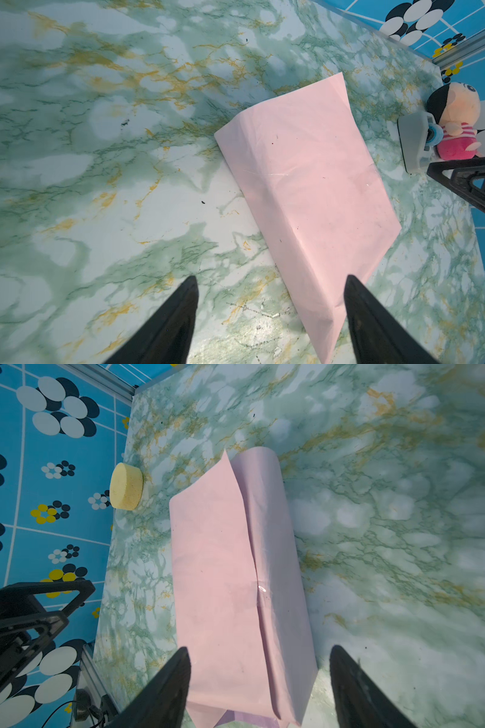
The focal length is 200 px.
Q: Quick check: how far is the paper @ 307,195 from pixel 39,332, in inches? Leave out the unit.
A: 9.2
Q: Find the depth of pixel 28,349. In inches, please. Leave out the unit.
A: 7.1
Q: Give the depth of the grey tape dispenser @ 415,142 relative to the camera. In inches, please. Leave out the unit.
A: 14.5
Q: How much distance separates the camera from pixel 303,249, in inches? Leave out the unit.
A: 7.4
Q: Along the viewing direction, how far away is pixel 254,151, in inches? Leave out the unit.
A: 7.2
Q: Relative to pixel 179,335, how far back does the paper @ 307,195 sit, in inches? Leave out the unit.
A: 4.2
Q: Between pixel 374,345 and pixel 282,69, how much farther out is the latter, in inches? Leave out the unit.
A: 9.1
